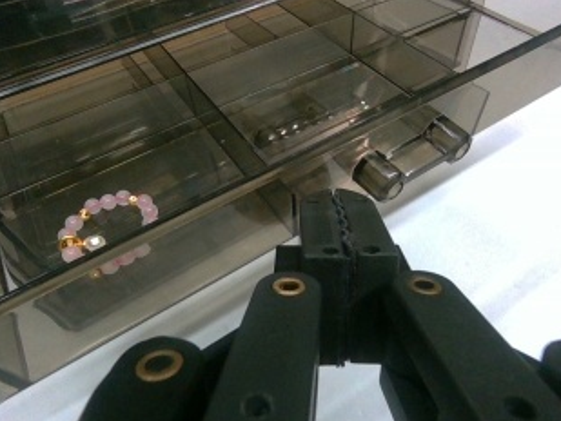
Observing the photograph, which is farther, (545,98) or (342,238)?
(545,98)

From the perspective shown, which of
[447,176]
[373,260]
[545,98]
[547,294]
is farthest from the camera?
[545,98]

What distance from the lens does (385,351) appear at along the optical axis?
78 millimetres

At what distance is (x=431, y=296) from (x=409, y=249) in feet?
0.400

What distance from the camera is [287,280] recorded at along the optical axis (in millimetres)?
73

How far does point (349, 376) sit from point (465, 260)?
7.8 centimetres

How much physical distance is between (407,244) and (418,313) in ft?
0.421

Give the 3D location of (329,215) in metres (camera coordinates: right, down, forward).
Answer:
(0.012, 0.001, 0.094)

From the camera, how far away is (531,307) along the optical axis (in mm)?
163

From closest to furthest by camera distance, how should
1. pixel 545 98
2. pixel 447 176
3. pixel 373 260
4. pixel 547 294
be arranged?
pixel 373 260, pixel 547 294, pixel 447 176, pixel 545 98

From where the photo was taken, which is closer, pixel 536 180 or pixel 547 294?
pixel 547 294

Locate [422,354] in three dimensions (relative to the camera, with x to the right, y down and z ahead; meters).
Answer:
(0.022, 0.022, 0.060)

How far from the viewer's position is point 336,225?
0.089 m

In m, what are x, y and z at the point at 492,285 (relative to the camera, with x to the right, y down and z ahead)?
(0.094, 0.033, 0.171)

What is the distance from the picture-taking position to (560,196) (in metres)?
0.199

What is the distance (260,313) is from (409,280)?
3.0 cm

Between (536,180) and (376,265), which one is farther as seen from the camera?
(536,180)

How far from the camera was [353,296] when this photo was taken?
0.257ft

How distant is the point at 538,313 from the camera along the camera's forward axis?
0.161 meters

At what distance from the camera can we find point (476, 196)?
0.666 ft

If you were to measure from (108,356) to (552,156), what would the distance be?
0.249m

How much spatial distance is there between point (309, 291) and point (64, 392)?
0.139m

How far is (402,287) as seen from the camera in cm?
7.2
